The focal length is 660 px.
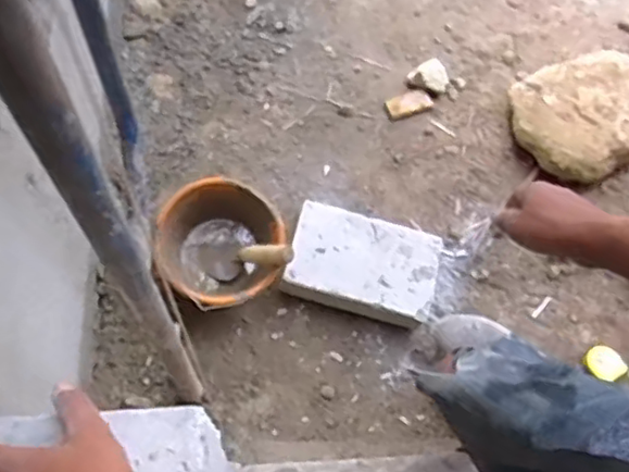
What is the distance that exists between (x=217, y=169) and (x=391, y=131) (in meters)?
0.435

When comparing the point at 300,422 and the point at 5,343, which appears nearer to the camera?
the point at 5,343

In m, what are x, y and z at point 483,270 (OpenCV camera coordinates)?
(0.384, 0.078, 1.500)

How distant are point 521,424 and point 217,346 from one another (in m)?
0.844

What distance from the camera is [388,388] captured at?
1.382 metres

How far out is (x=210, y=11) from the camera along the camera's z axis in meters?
1.709

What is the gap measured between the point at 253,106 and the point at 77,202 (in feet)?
3.753

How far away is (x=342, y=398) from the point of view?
136.4 centimetres

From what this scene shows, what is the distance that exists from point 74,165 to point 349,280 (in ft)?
3.149

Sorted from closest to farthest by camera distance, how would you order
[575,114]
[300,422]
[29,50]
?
[29,50] < [300,422] < [575,114]

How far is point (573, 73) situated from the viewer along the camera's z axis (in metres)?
1.564

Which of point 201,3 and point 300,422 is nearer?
point 300,422

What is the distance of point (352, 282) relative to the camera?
4.529ft

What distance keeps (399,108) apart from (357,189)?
24.8cm

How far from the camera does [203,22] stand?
168.7cm

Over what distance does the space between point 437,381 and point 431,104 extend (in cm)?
100.9

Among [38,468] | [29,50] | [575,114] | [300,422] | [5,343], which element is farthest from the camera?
[575,114]

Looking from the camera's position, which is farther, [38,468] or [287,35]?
[287,35]

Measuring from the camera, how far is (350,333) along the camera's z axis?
1.437 m

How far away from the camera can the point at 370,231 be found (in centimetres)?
143.1

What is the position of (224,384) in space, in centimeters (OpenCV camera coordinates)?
(-18.3, 30.1, 134.0)

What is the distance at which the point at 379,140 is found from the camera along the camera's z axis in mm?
1611

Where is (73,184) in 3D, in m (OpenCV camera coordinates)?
(-0.179, -0.038, 0.488)
